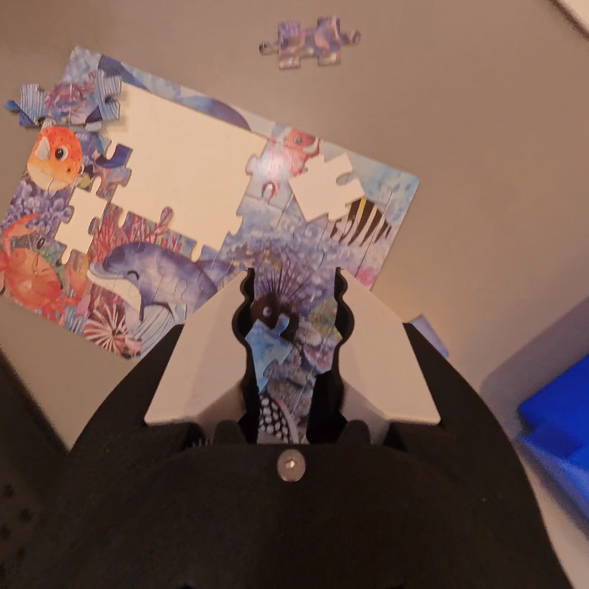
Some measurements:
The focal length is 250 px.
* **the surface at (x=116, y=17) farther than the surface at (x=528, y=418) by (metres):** 0.04
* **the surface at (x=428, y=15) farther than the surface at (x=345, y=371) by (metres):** 0.11
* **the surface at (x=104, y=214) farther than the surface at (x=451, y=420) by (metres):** 0.14
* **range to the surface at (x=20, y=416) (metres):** 0.19
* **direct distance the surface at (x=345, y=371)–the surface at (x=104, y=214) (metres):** 0.23
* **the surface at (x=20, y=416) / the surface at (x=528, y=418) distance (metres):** 0.37
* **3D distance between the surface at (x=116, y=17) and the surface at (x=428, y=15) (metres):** 0.25
